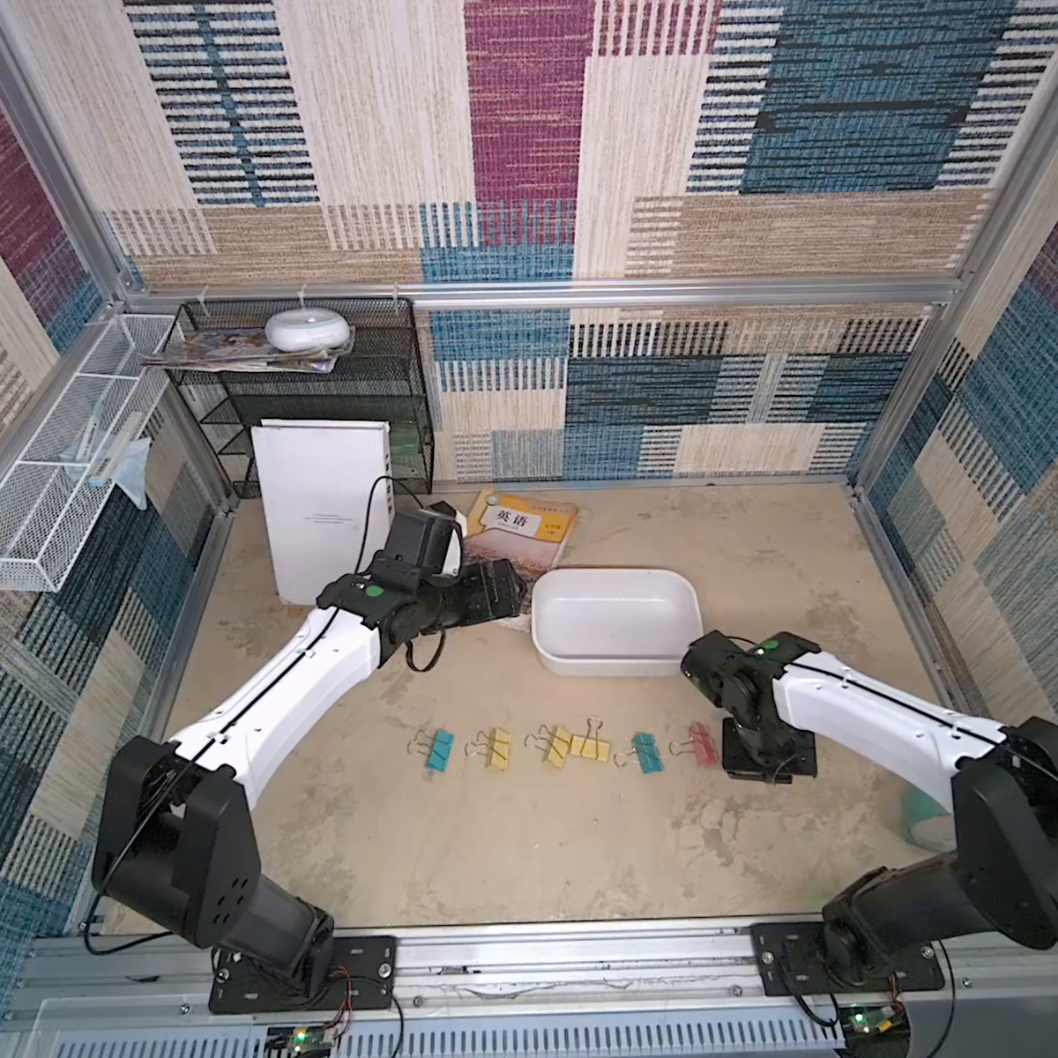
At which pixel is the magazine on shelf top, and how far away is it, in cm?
(249, 349), 92.0 cm
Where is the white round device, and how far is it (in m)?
(302, 330), 0.875 m
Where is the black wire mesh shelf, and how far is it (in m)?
(378, 379), 1.100 m
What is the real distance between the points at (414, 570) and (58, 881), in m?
0.62
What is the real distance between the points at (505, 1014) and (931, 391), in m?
1.07
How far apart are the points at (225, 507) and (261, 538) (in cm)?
35.4
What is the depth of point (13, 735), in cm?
75.2
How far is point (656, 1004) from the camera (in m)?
0.73
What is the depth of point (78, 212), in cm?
84.2
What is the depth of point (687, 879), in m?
0.81
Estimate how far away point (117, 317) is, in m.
0.91
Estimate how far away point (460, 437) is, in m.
1.19
